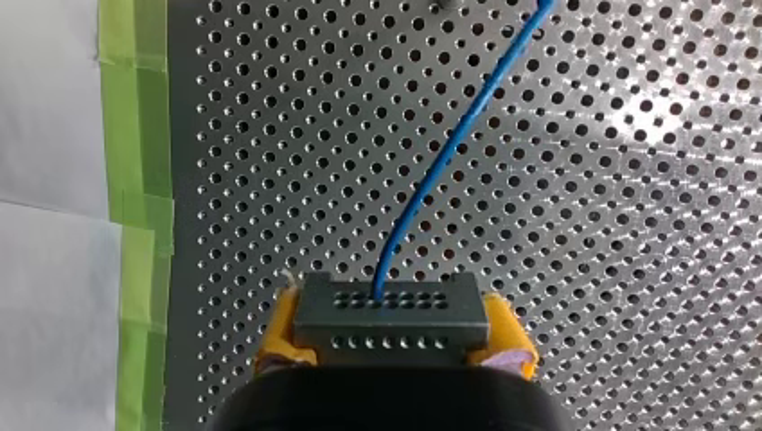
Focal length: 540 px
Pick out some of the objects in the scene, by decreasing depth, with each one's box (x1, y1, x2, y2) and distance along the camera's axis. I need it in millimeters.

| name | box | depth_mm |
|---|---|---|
| white paper sheet | [0, 203, 122, 431] | 442 |
| white paper sheet | [0, 0, 108, 219] | 405 |
| green tape | [99, 0, 174, 431] | 384 |

